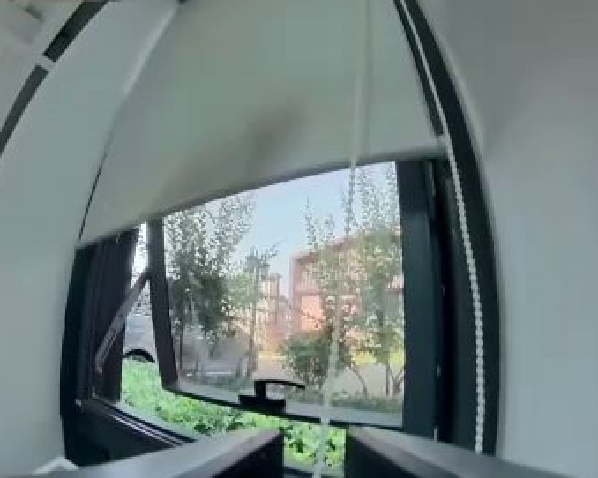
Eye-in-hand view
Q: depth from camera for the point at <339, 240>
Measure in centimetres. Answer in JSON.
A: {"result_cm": 51.7}
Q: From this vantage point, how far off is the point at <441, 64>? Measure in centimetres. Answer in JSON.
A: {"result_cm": 30.7}
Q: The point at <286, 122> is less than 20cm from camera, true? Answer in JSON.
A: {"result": false}
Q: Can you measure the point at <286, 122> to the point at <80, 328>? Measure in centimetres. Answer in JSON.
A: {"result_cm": 61.2}
